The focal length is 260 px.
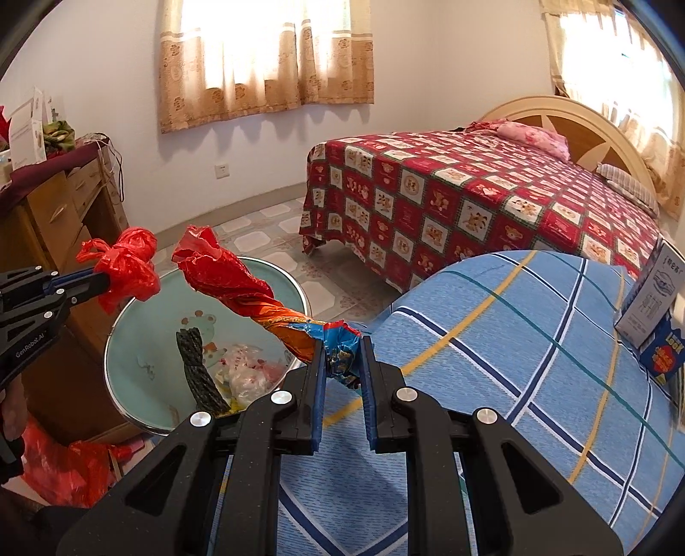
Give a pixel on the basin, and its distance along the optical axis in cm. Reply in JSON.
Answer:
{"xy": [145, 355], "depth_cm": 24.2}

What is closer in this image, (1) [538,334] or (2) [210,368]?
(1) [538,334]

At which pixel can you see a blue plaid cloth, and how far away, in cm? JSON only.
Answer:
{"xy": [513, 342], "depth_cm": 17.9}

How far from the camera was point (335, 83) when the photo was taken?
4.885 ft

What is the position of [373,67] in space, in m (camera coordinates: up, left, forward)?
(1.716, -0.281, 1.603)

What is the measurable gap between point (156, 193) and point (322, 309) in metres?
1.22

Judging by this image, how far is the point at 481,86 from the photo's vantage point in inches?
67.61

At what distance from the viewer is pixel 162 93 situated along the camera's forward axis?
0.89 m

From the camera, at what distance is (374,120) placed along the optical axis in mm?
1936

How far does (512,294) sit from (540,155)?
5.445 feet

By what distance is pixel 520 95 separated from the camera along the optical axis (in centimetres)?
147.4

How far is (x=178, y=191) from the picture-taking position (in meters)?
1.33

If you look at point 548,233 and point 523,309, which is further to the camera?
point 548,233

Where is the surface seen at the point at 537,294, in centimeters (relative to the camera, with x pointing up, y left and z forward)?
(-1.5, -20.8, 22.0)

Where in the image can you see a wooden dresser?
[51,214]

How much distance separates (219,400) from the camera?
28.2 centimetres

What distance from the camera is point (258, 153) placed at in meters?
1.54

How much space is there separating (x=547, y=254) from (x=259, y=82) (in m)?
1.61

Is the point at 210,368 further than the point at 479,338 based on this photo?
Yes

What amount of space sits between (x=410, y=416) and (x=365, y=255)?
35.87 inches
